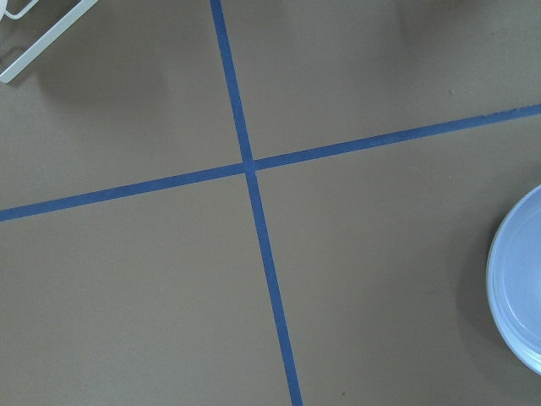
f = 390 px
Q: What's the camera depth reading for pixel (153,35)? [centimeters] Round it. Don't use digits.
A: Thirty-six centimetres
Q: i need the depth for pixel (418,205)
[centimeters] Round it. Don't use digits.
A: Thirty-seven centimetres
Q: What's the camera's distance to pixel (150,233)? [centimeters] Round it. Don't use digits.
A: Thirty-six centimetres
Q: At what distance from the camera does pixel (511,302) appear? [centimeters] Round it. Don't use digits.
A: Thirty-seven centimetres
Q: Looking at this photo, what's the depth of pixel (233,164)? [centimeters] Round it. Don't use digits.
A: Thirty-seven centimetres
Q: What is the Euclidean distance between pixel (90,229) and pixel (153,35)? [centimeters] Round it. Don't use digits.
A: Nineteen centimetres
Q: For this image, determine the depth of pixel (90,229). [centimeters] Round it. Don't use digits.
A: Thirty-six centimetres
